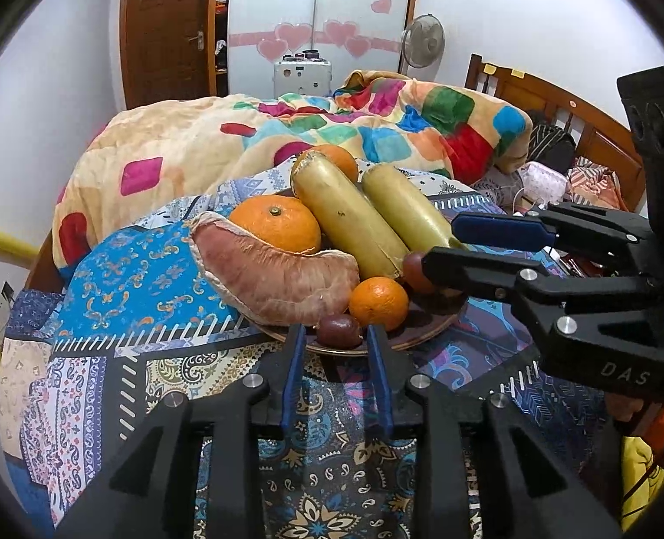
Measured from the camera, the point at column 129, row 142 sits behind the point at column 547, row 305 by fourteen inches.
Of the point at column 373, row 146 and the point at column 180, row 97, the shallower in depth is the point at column 373, row 146.
Between the point at column 320, row 47 and the point at column 468, row 267, the one closer to the camera is the point at column 468, row 267.
From the viewpoint of this photo, the point at column 487, row 288 is four inches away.
A straight line from the point at column 180, row 97 to the point at column 468, row 267 would be one hundred five inches long.
